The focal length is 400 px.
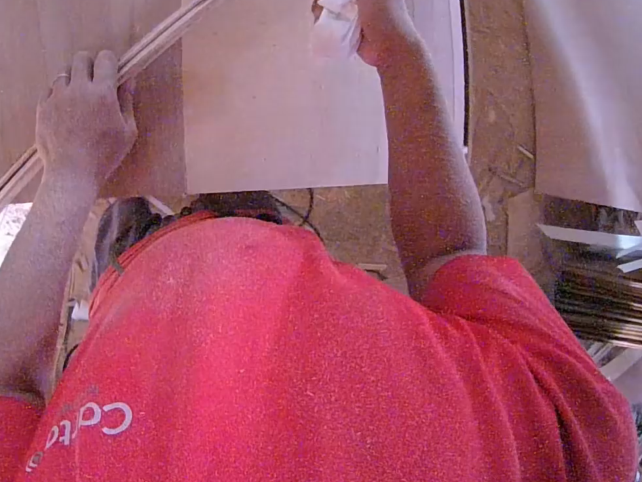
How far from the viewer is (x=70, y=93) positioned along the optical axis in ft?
1.031

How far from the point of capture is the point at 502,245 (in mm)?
1861

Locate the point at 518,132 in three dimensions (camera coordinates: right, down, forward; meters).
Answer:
(0.915, -0.454, 1.625)

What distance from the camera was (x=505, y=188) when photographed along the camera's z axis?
176.6cm

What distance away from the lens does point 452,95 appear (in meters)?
0.558

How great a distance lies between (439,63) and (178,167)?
39.3 cm

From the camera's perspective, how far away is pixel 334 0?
1.139 feet

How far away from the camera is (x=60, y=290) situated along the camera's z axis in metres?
0.313

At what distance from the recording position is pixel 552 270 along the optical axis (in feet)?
6.682

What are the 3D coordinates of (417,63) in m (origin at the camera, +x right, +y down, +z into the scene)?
(0.102, -0.168, 0.361)

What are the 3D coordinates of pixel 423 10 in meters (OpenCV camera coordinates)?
(0.160, -0.315, 0.493)

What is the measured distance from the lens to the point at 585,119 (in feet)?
5.001

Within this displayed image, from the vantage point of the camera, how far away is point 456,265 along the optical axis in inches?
14.61
